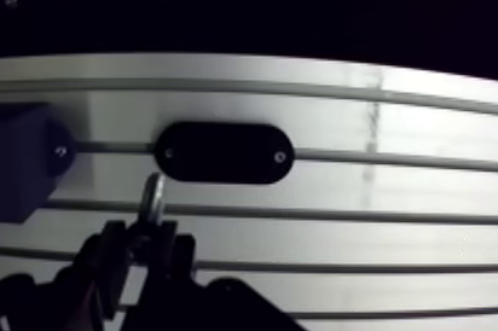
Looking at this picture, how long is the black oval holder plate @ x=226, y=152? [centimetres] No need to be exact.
10 centimetres

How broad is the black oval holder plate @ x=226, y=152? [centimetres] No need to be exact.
4 centimetres

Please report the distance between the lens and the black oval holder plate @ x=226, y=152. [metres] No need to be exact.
0.34 metres

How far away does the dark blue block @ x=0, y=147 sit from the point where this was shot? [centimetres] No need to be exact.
28 centimetres

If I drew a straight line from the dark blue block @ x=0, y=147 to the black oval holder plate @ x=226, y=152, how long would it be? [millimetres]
163 millimetres

